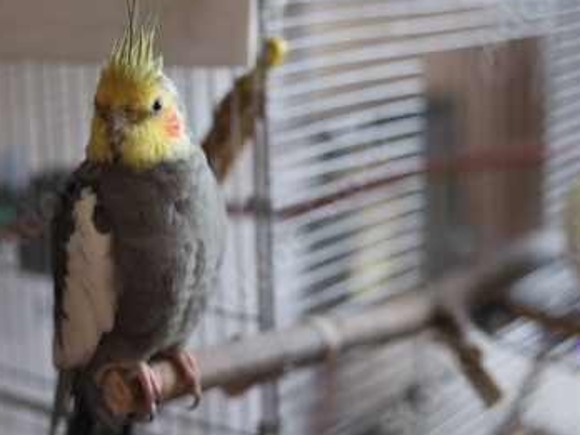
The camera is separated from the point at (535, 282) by one hundred centimetres.
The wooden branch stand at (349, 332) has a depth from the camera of seventy-nine centimetres.
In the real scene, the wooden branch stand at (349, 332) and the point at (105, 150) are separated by twenty-nine centimetres, point to point.
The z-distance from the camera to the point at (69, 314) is fifty-seven centimetres.
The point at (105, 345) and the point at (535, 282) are forty-nine centimetres apart.
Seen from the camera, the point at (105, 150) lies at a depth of fifty-three centimetres.
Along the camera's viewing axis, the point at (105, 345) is fifty-eight centimetres out.
